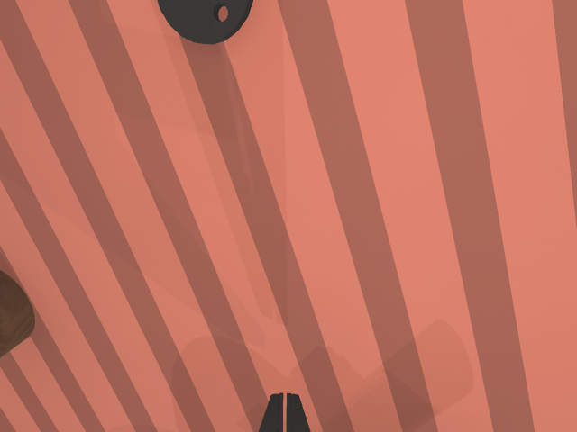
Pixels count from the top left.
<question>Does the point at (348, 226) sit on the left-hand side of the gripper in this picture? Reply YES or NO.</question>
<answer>NO</answer>
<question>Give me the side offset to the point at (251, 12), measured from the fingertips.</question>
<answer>That's 0.8 centimetres to the left.</answer>
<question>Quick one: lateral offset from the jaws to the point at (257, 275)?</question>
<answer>Probably 0.9 centimetres to the left.</answer>
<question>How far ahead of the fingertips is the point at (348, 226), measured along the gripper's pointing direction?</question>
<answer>0.8 centimetres in the pointing direction.</answer>
